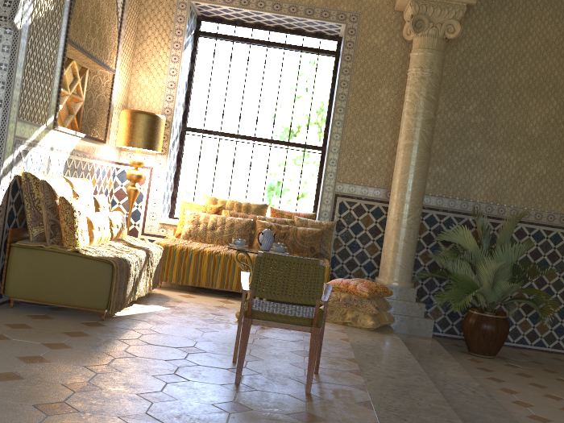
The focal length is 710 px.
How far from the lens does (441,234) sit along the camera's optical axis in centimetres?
1171

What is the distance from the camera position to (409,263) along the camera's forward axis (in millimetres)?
11955

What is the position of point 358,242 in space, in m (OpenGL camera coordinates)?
(1.38, -0.55, -12.84)

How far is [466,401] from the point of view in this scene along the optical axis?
7.63 m

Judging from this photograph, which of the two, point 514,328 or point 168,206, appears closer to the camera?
point 514,328

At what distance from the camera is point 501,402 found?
28.1ft

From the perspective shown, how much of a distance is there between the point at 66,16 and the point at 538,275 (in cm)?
835

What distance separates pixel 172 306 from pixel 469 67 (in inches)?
270

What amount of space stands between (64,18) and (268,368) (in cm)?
525

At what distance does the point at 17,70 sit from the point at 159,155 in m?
4.95

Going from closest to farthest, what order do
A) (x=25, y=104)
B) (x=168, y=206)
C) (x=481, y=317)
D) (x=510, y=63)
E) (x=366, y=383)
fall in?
(x=366, y=383)
(x=25, y=104)
(x=481, y=317)
(x=510, y=63)
(x=168, y=206)

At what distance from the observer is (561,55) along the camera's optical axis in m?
12.7

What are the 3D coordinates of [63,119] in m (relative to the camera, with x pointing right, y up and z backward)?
(-3.15, 1.32, -10.46)

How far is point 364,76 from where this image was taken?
12795 millimetres

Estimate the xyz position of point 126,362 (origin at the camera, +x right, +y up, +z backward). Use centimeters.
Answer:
(-144, -139, -666)

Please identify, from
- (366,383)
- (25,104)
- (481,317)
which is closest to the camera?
(366,383)

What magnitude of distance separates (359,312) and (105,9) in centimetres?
590

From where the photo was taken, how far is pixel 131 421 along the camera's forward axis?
505 centimetres

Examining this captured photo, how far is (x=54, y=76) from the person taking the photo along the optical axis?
918cm

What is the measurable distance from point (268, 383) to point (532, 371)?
5837 mm

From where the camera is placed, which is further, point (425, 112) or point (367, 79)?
point (367, 79)

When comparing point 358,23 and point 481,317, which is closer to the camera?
point 481,317

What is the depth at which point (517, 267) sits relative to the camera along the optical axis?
12778 mm
